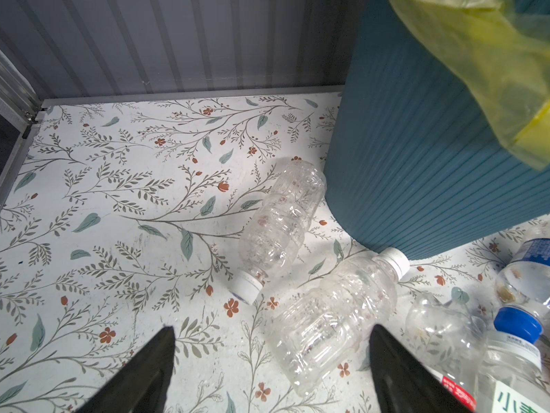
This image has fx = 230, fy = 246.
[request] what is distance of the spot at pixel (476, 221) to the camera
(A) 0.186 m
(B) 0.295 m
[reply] (A) 0.186 m
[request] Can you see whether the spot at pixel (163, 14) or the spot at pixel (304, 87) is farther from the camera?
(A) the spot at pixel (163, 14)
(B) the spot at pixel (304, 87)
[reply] (B) the spot at pixel (304, 87)
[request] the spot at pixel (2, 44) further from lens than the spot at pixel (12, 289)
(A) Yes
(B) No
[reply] (A) Yes
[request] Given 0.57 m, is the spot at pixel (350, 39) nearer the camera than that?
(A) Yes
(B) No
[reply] (A) Yes
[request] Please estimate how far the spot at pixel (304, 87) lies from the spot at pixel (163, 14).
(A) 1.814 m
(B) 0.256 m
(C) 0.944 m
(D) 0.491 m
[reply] (B) 0.256 m
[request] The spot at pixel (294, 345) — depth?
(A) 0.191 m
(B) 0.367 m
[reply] (A) 0.191 m
